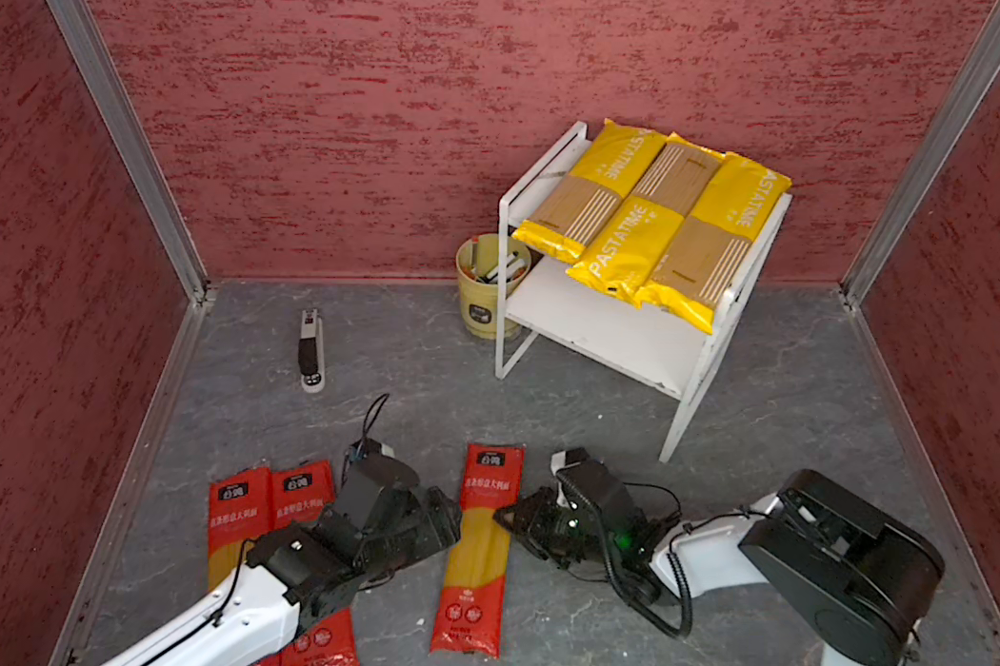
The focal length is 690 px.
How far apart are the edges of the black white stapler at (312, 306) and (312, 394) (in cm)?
14.9
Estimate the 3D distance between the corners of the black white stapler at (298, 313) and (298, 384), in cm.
12.5
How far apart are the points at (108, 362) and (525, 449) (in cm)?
61.6
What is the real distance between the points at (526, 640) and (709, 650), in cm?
22.6
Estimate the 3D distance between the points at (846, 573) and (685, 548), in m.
0.169
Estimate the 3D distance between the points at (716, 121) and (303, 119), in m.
0.606
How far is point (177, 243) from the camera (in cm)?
117.6
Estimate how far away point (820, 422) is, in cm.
105.6
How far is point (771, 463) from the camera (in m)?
1.011
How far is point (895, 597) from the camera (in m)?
0.494
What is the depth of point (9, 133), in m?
0.792
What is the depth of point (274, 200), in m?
1.126
